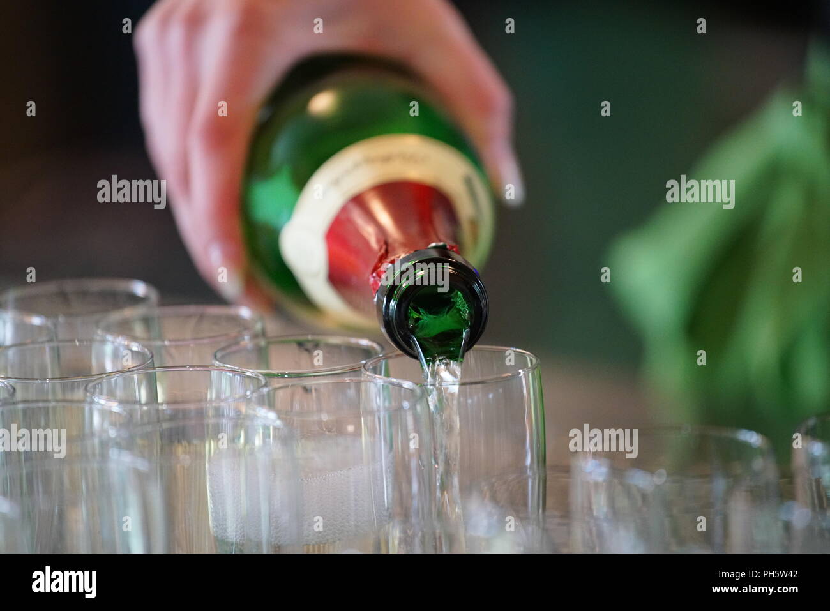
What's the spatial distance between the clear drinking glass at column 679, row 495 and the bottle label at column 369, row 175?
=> 15.9 centimetres
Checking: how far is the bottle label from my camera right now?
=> 47.8 centimetres
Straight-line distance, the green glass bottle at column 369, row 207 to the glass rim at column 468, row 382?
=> 11.0 centimetres
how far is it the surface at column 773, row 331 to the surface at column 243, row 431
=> 41.1 centimetres
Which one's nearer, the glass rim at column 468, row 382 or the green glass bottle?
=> the glass rim
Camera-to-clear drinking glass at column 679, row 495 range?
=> 37.4 centimetres
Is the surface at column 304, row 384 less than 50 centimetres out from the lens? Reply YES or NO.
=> YES
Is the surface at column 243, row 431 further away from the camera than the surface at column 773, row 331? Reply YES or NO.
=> NO
